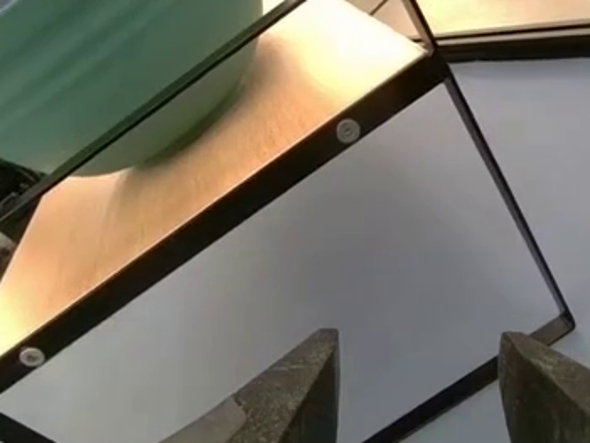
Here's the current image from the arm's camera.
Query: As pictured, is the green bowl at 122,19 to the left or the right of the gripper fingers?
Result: left
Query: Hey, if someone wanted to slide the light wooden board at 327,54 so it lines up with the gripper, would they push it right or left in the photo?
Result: right
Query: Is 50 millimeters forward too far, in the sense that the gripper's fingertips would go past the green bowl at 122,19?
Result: no
